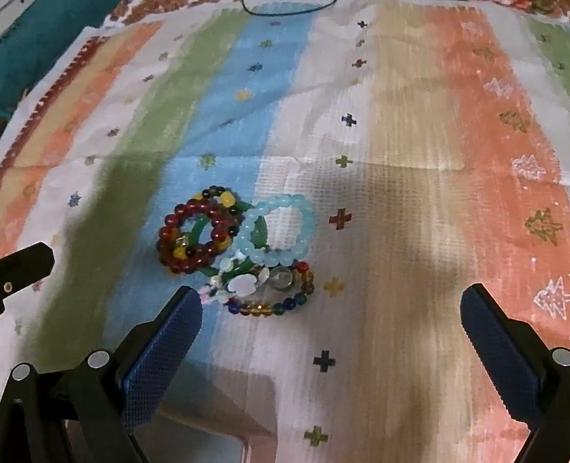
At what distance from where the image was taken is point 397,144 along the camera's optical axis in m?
0.296

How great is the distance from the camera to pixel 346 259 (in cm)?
25.3

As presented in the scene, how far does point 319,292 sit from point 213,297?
8.6cm

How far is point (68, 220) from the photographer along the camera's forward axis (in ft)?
1.112

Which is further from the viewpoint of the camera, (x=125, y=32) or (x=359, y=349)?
(x=125, y=32)

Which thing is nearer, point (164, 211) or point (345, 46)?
point (164, 211)

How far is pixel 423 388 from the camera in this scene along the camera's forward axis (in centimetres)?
19.4

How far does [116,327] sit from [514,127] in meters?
0.453

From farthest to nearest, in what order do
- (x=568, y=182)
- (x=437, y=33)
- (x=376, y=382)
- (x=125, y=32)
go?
(x=125, y=32) → (x=437, y=33) → (x=568, y=182) → (x=376, y=382)

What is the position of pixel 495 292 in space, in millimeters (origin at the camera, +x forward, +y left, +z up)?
(214, -160, -52)

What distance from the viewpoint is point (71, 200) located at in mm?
354

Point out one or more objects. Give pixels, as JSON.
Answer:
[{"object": "multicoloured bead bracelet", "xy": [279, 307]}]

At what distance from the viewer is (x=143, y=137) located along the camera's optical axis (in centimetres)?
38.2

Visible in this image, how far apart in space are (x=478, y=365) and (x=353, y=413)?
95mm

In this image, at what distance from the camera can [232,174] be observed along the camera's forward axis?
0.319 m

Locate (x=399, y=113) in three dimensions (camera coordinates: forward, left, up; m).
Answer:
(0.316, -0.119, 0.125)

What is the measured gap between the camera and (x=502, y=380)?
0.234 ft

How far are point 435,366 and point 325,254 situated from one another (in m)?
0.121
